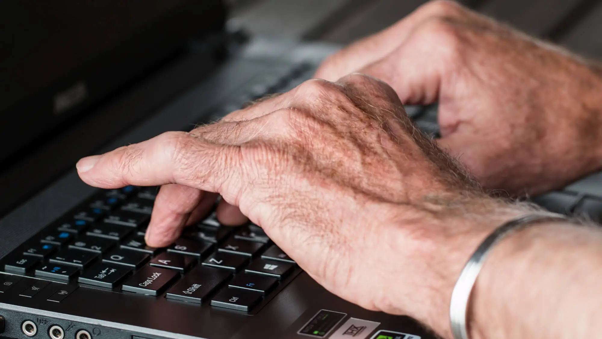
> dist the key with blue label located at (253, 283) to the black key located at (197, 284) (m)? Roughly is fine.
0.02 m.
